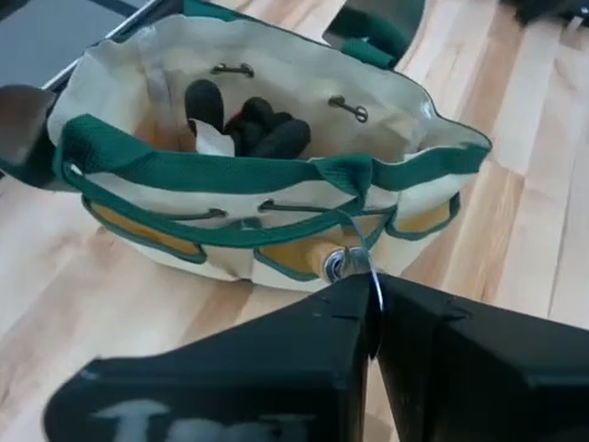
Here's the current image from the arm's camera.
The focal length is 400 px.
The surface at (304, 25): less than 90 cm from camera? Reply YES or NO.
YES
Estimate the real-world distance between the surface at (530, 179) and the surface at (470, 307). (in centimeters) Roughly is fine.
around 35 cm
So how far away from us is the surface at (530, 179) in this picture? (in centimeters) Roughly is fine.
around 36 cm
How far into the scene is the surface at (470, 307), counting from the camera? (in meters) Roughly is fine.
around 0.07 m
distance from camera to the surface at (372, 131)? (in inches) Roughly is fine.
around 9 in
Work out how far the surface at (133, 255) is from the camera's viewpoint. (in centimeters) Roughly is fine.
around 31 cm
